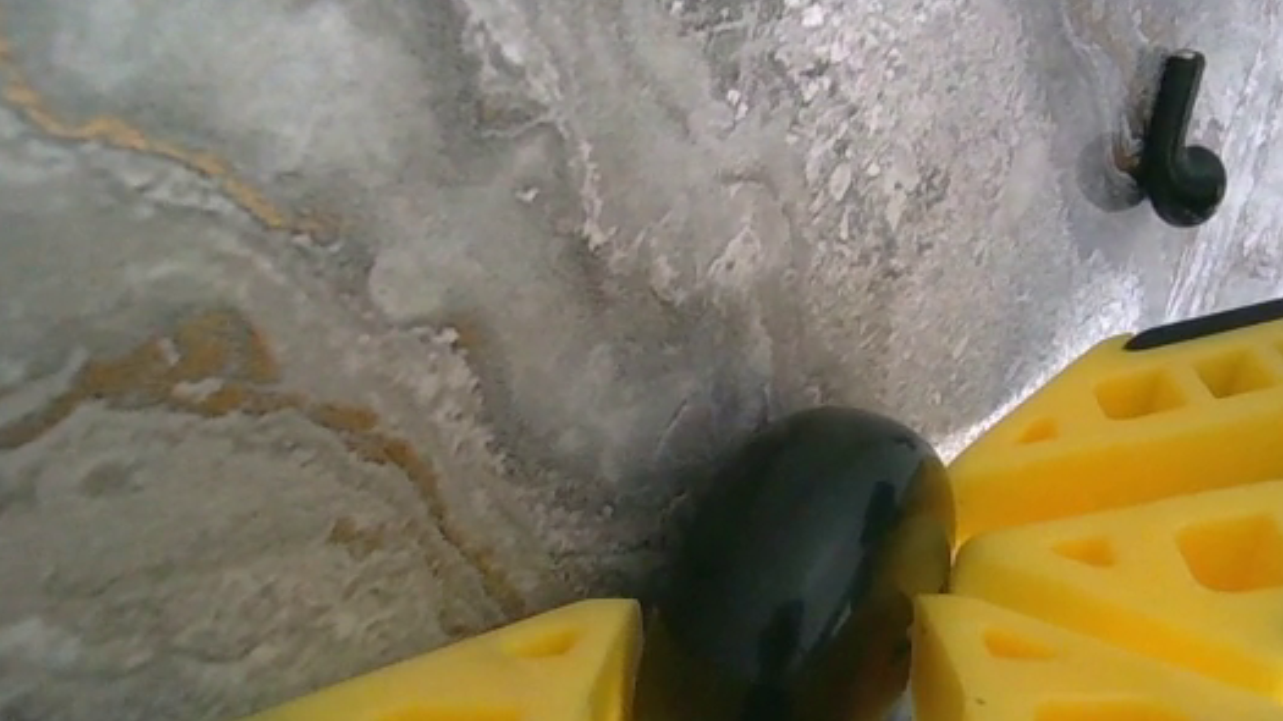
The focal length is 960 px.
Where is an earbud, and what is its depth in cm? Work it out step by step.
Location: (1181, 177)
Edges: (1162, 75), (1191, 226)
Apparent size = √((1191 − 1162)² + (226 − 75)²) = 154 px
Physical size ≈ 2.9 cm
Depth = focal length × physical size ÷ apparent size = 960 × 2.9 ÷ 154 = 18.1 cm
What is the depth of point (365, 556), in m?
0.071
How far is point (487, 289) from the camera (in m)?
0.073
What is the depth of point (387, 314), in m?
0.067
